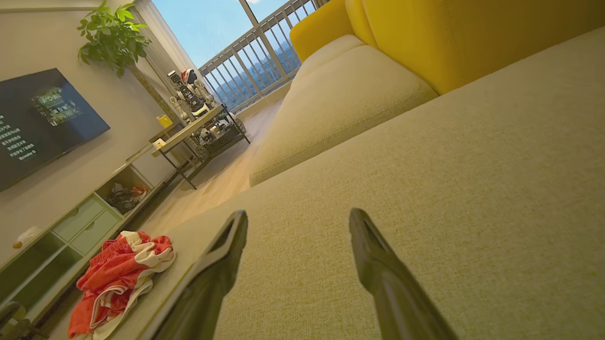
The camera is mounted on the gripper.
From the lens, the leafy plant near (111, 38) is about 2.96m away.
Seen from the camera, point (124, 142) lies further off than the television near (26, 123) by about 0.82m.
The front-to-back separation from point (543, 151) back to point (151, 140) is 2.68m.
